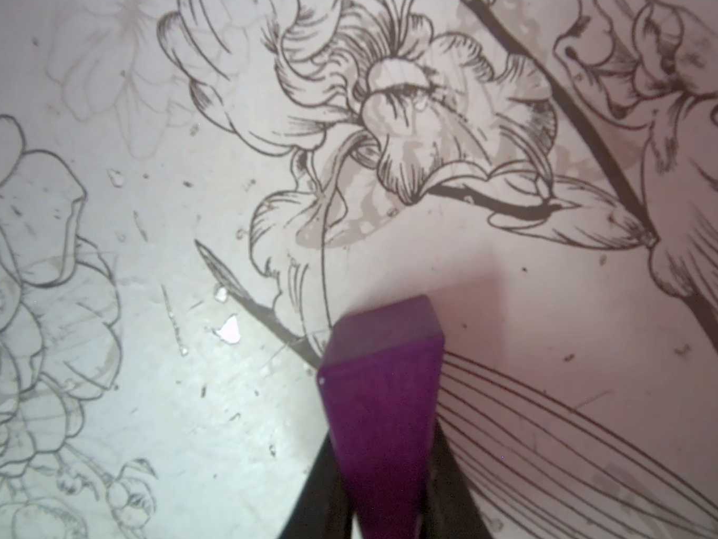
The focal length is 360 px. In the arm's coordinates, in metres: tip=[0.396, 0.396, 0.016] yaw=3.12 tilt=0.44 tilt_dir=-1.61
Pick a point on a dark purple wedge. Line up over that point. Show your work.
Dark purple wedge: pixel (383, 409)
Going straight down, the gripper lands at: (386, 429)
Error right in the picture ≈ -0.001 m
Error up in the picture ≈ 0.018 m
Picture right, in the arm's axes = (cos(yaw), sin(yaw)) = (cos(3.12), sin(3.12)) = (-1.000, 0.022)
Picture up, in the arm's axes = (-sin(yaw), cos(yaw)) = (-0.022, -1.000)
Move = error right × picture right + error up × picture up = -0.001 × (-1.000, 0.022) + 0.018 × (-0.022, -1.000) = (0.001, -0.018) m
New position = tip + move = (0.396, 0.396) + (0.001, -0.018) = (0.397, 0.378) m
Distance to move = √(0.001² + (-0.018)²) = 0.018 m
Lined up to begin with (within 0.02 m)? 0.018 < 0.02, so yes
